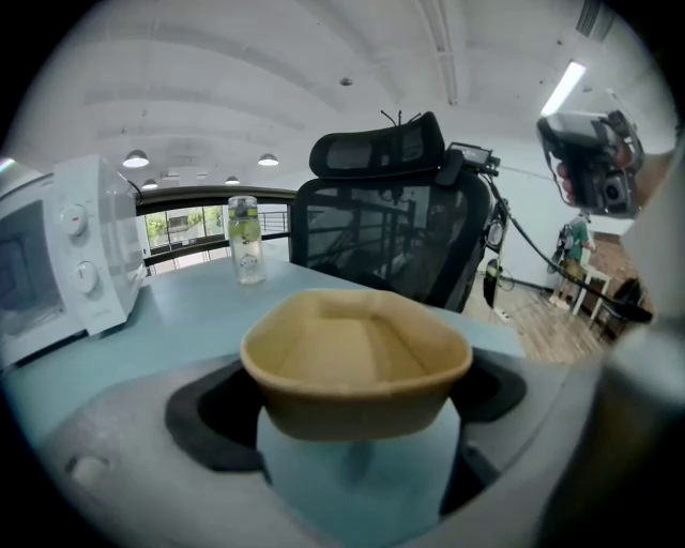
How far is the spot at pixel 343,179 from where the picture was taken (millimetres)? It's about 421 millimetres away.
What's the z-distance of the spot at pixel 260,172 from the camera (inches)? The depth is 211.9 inches.
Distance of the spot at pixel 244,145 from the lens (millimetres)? Estimated at 3867 millimetres.
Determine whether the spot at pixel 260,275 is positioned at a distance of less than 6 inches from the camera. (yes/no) no
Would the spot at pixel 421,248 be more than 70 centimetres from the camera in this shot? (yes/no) no
